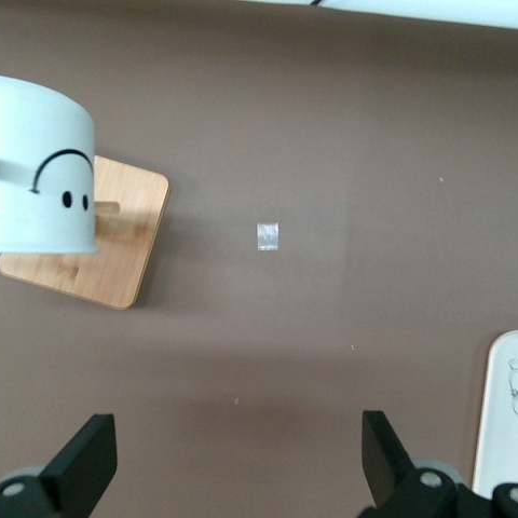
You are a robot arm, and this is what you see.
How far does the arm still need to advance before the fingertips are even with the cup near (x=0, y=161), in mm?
48 mm ahead.
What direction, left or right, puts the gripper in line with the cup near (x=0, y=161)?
Pretty sure it's left.
